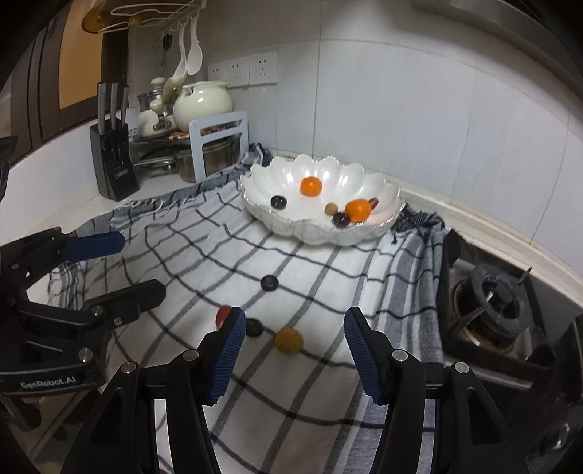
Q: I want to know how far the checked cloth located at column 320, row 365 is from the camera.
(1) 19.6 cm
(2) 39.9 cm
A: 1
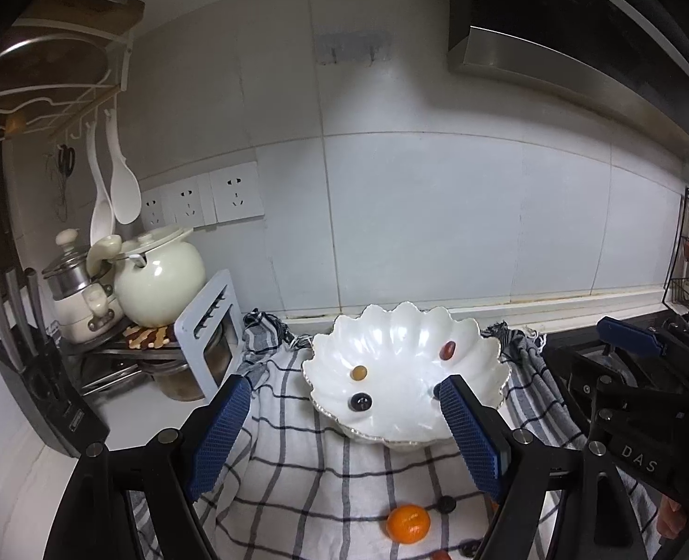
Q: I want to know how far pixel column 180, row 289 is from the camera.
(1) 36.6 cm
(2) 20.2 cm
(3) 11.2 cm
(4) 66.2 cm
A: 1
